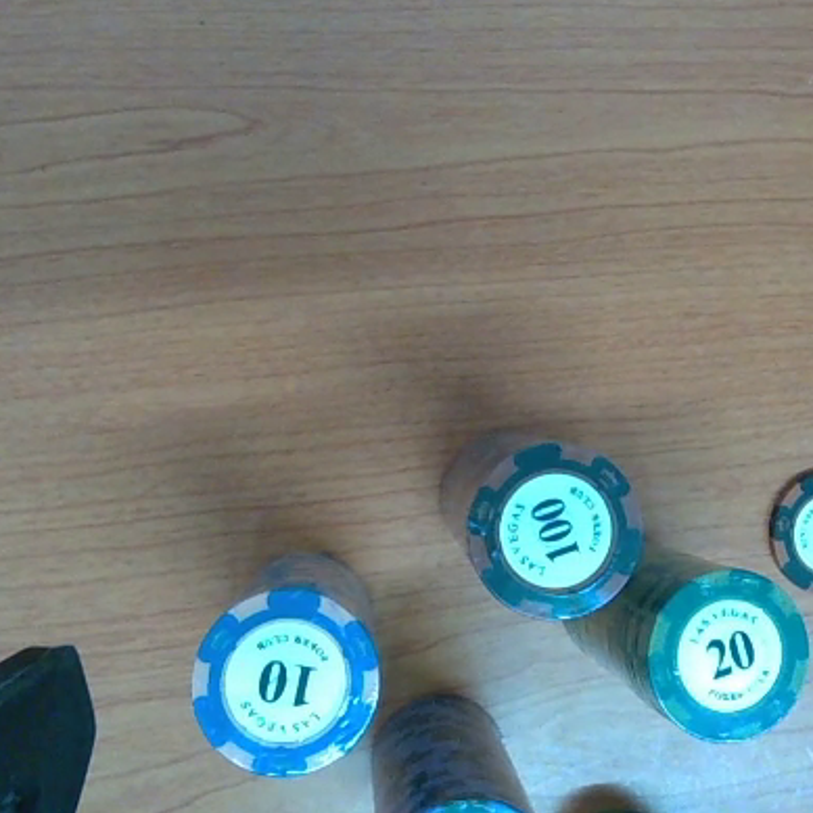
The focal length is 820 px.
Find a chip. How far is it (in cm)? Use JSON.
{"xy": [287, 661], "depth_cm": 17.4}
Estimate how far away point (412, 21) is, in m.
0.252
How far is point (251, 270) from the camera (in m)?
0.244
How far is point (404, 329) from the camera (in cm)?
24.8
